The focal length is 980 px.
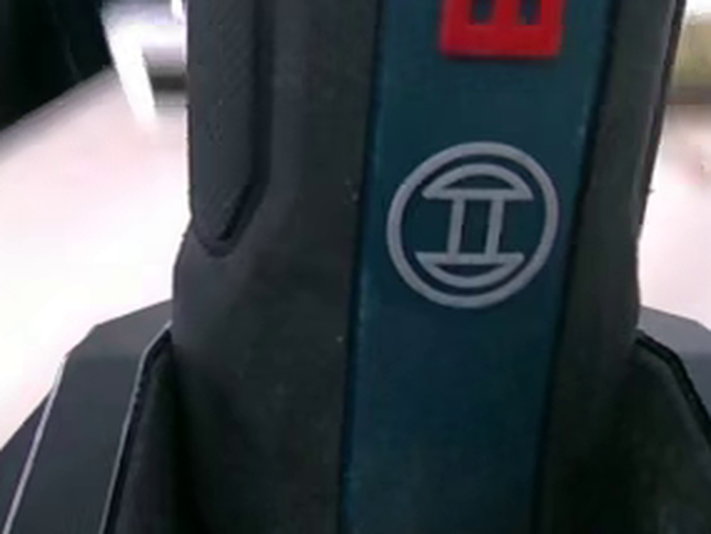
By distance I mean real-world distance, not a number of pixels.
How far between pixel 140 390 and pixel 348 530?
0.061ft

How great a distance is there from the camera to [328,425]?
0.226 ft

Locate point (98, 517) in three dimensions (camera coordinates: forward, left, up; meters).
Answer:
(0.061, 0.016, -0.016)

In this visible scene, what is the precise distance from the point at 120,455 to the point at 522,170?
0.033 meters

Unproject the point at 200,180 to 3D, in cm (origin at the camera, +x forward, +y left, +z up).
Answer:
(6.9, 1.1, 0.6)

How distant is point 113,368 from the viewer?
7.6cm

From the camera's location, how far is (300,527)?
73 mm

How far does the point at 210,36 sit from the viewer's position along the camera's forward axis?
0.065m

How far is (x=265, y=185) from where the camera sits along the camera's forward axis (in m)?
0.065

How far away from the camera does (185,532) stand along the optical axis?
8.2 cm

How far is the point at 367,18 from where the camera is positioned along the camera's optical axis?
6.0 cm

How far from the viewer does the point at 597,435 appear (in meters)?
0.075

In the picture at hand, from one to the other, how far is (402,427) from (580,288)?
1.5 centimetres

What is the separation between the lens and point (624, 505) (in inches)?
3.12

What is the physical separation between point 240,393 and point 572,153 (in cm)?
2.8

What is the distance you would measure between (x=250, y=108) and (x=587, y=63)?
2.1 centimetres

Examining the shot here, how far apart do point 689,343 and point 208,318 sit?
3.7 cm

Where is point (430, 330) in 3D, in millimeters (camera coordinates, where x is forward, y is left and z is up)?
(66, -5, -4)
